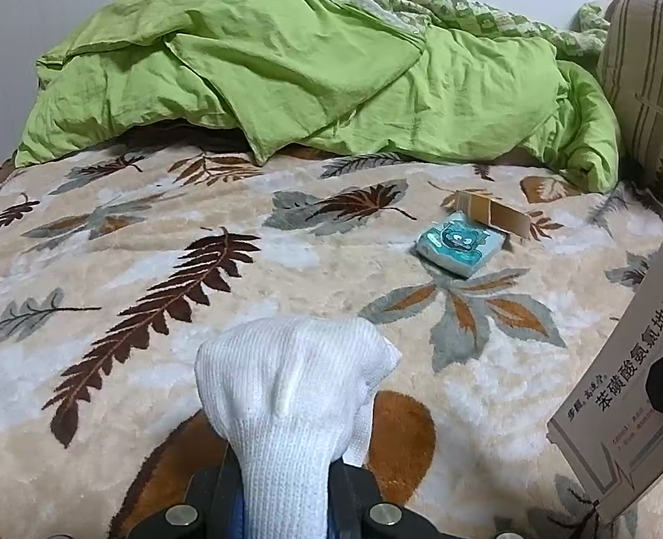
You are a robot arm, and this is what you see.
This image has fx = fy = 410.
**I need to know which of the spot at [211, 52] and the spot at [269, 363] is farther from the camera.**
The spot at [211, 52]

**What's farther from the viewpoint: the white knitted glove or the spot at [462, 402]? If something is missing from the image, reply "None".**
The spot at [462, 402]

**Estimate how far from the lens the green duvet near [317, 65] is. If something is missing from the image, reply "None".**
0.534 metres

